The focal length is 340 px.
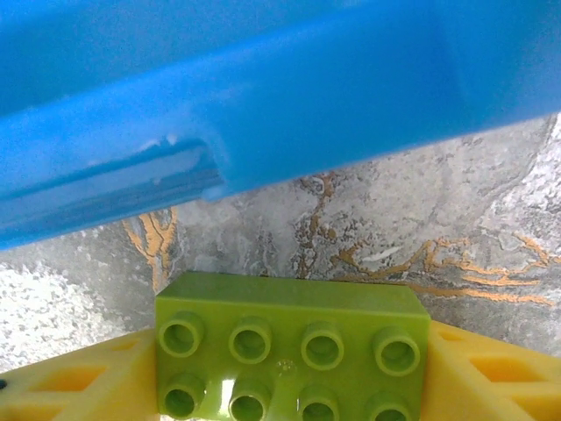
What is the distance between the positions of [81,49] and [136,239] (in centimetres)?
5.2

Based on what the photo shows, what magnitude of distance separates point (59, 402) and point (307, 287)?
55mm

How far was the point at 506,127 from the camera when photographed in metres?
0.085

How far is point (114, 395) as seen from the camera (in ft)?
0.215

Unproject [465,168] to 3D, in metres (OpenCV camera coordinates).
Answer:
(0.047, -0.011, 0.088)

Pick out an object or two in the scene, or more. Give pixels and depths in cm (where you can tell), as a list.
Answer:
- bright blue plastic three-compartment tray (263, 96)
- grey marbled bench (368, 228): 9.2 cm
- lime green eight-stud plastic brick (289, 351): 7.8 cm

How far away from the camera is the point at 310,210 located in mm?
93

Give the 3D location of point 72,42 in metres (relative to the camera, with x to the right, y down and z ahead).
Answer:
(-0.054, -0.044, 0.088)

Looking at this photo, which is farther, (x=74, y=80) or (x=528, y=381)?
(x=74, y=80)

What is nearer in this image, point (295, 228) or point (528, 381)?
point (528, 381)

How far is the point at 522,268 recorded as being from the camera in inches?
3.54

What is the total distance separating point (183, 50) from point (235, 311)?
0.065m

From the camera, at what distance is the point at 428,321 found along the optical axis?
76mm

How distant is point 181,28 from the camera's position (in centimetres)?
8.4

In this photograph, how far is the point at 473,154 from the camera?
0.087 metres

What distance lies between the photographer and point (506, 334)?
0.093 meters
